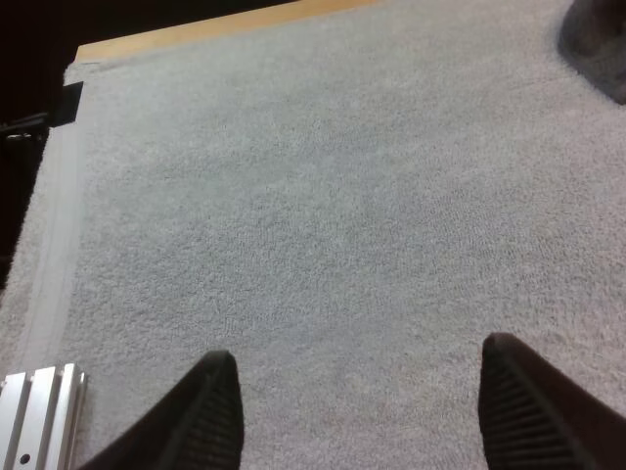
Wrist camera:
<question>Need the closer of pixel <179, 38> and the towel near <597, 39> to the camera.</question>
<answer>The towel near <597, 39></answer>
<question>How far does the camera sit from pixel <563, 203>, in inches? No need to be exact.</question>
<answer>About 16 in</answer>
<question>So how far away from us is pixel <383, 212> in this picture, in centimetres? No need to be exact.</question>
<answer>About 43 cm</answer>
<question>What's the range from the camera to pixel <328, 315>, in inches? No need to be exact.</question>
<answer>About 15 in</answer>
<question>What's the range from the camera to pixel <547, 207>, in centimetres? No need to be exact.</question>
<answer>About 41 cm</answer>
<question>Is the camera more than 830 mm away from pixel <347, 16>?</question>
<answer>No</answer>
